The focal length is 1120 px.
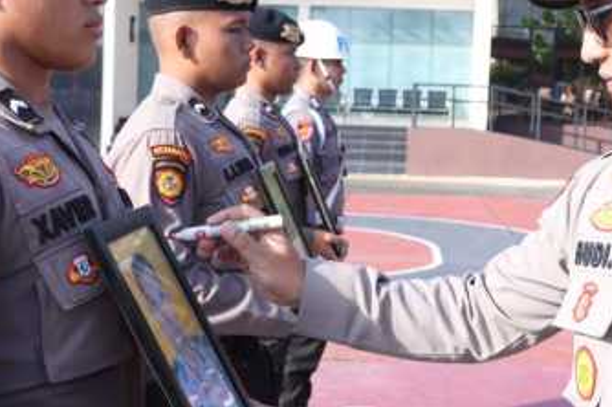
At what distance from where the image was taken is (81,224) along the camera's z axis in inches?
79.1

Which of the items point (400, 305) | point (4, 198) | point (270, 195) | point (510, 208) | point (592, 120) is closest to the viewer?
point (4, 198)

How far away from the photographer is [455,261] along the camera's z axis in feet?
38.1

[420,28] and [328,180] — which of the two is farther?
[420,28]

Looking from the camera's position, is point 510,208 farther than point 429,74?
No

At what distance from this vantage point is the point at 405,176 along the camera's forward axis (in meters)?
24.0

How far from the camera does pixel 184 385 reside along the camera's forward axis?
1825 millimetres

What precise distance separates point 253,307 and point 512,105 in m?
24.6

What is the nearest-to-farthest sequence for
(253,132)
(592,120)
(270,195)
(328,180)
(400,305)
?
(400,305) → (270,195) → (253,132) → (328,180) → (592,120)

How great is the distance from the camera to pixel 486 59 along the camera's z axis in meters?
26.7

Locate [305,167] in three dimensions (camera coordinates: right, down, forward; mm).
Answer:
(-2, -173, 5437)

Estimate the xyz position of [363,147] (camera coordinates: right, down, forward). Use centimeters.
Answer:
(130, -125, 2499)

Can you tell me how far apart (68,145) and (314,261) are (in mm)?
716

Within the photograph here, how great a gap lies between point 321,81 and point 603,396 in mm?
4806

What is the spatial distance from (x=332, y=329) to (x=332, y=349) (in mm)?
5378

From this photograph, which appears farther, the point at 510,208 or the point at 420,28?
the point at 420,28

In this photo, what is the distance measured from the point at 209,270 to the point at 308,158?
3153 millimetres

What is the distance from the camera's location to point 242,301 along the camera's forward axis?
9.71 feet

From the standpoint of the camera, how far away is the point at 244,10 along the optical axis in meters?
4.04

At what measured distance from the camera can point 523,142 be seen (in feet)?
80.1

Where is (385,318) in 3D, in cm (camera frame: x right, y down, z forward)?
(18, 26, 252)

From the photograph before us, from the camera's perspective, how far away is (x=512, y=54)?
30329 mm

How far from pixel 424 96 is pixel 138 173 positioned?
23.8 metres
